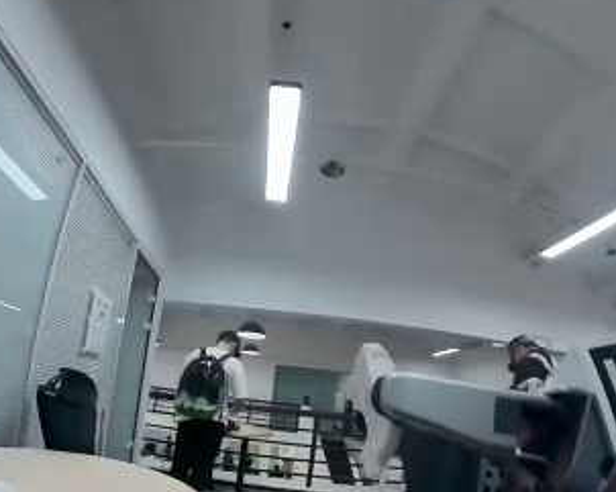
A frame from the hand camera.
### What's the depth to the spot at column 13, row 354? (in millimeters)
Around 906 mm

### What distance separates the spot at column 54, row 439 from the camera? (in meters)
Around 0.90 m

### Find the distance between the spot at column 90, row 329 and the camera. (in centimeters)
Around 166 cm

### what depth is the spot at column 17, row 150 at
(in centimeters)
Around 101 cm

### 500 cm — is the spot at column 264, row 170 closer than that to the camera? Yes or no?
Yes

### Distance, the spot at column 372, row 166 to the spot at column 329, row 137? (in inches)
Around 22 in

